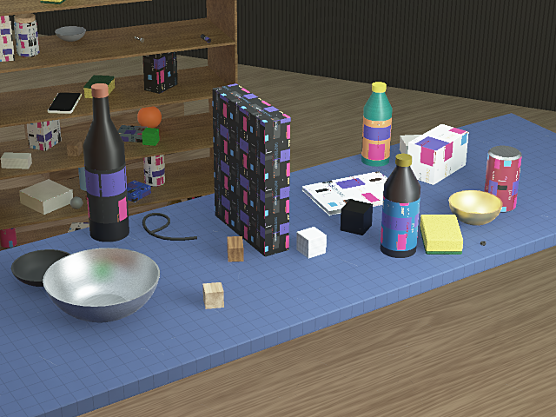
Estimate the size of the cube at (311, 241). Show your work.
True size ≈ 5.6 cm
Opposite edges: (311, 228), (311, 257)
Apparent size = 257 − 228 = 29 px
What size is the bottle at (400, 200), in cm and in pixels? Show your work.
True size ≈ 19.7 cm
Opposite edges: (397, 257), (404, 154)
Apparent size = √((404 − 397)² + (257 − 154)²) = 103 px
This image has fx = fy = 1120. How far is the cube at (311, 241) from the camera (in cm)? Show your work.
Distance from the camera = focal length × true size ÷ apparent size = 1120 × 5.6 ÷ 29 = 216.3 cm
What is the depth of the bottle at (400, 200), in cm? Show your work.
Distance from the camera = focal length × true size ÷ apparent size = 1120 × 19.7 ÷ 103 = 214.2 cm
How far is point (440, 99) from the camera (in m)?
4.936
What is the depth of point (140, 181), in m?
3.761
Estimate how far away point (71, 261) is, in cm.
194.9
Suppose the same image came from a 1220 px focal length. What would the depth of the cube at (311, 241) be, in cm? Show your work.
Distance from the camera = focal length × true size ÷ apparent size = 1220 × 5.6 ÷ 29 = 235.6 cm
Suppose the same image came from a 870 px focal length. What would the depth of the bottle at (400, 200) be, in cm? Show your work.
Distance from the camera = focal length × true size ÷ apparent size = 870 × 19.7 ÷ 103 = 166.4 cm
